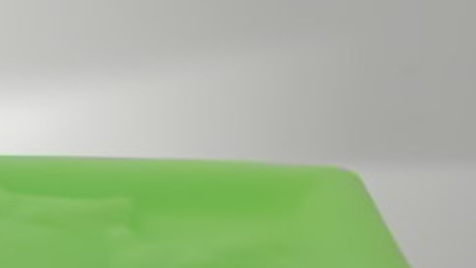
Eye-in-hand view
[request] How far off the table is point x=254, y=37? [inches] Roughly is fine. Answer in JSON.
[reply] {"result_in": 0}
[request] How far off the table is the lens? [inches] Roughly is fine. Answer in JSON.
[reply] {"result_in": 8}
